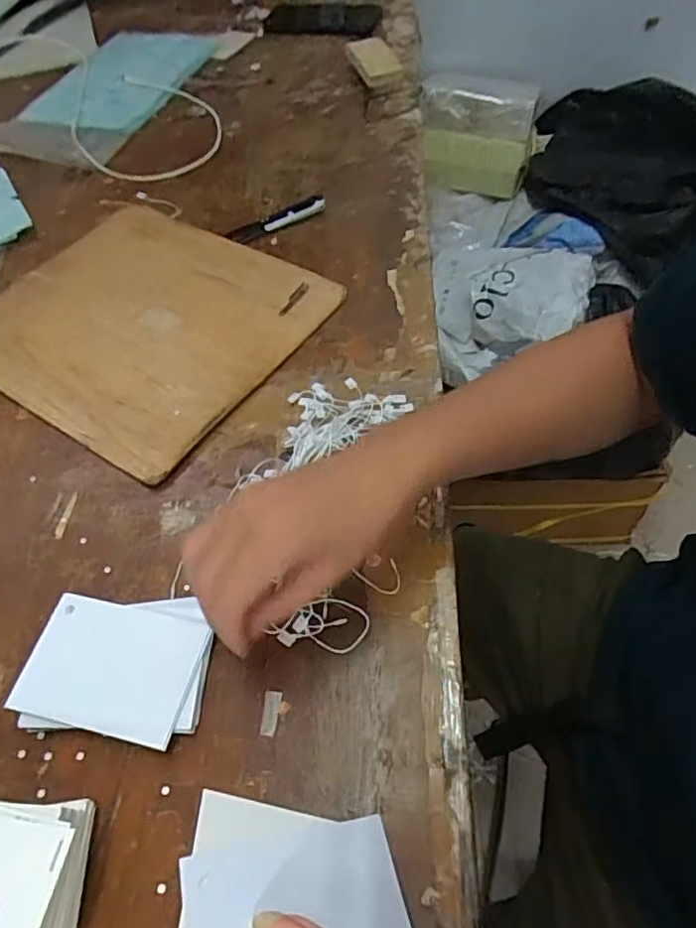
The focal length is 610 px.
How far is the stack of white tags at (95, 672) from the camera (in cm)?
36.2
